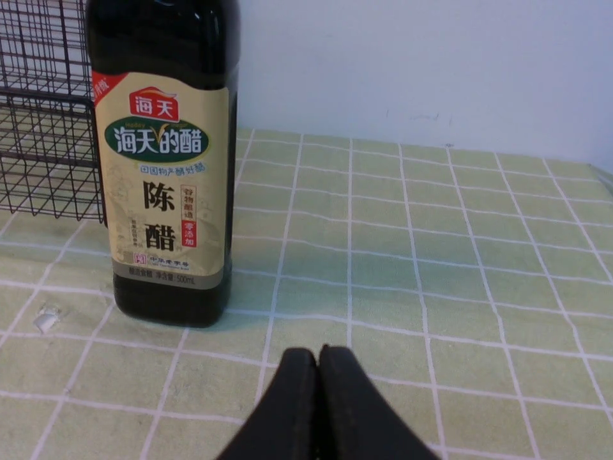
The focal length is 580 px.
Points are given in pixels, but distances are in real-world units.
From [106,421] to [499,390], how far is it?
0.22 m

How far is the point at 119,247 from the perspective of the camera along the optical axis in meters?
0.32

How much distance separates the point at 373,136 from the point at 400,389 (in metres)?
0.33

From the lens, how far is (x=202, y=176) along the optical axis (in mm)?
289

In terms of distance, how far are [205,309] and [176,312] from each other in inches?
0.68

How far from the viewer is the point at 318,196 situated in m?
0.50

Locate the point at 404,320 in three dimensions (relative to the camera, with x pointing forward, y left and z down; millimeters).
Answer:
(379, -64, 59)

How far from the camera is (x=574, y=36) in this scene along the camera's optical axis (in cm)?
53.3

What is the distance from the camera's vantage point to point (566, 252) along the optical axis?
0.47m

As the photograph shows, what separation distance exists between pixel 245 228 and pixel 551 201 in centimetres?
28.5

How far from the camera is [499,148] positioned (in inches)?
23.76

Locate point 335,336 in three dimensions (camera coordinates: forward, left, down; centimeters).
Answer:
(36.0, -1.8, 6.6)

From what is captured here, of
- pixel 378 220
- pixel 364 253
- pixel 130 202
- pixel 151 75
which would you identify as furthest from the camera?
pixel 378 220

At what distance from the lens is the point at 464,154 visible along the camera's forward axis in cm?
59.7

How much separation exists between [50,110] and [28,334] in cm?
29.3

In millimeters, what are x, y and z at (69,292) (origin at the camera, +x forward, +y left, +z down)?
(366, 151, 40)

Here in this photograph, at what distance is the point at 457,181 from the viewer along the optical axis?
547 millimetres

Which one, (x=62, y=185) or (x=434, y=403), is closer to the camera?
(x=434, y=403)

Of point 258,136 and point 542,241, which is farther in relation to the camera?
point 258,136

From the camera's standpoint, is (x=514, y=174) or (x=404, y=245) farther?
(x=514, y=174)

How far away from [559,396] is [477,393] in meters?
0.05

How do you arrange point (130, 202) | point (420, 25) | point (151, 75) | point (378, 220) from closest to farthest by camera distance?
point (151, 75) < point (130, 202) < point (378, 220) < point (420, 25)

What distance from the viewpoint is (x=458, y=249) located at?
455 millimetres
